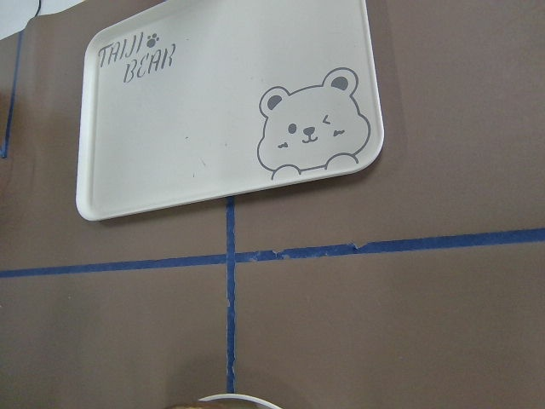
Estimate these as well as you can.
Estimate how far from the lens pixel (x=455, y=93) is.
0.340 metres
Give me the depth of the tray near (x=214, y=110).
0.445 metres
Please estimate how far pixel (x=32, y=162) lies from pixel (x=206, y=48).
0.315 metres
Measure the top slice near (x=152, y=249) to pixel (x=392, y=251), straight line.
I can't find the top slice in this picture.
